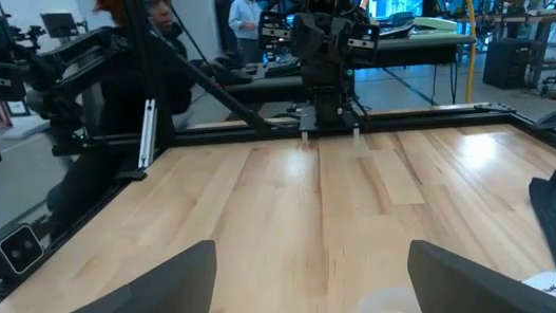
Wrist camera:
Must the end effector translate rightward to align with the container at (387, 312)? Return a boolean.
True
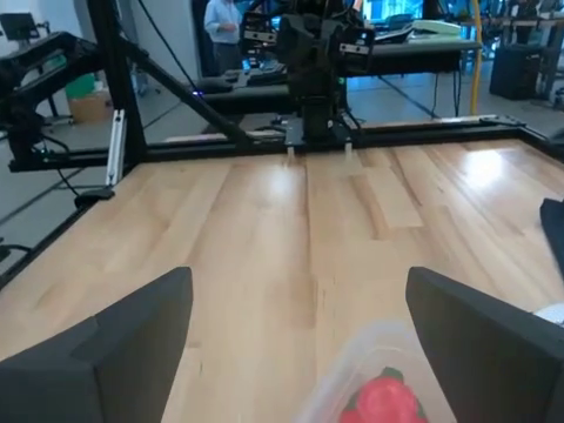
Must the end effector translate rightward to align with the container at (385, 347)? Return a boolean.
True
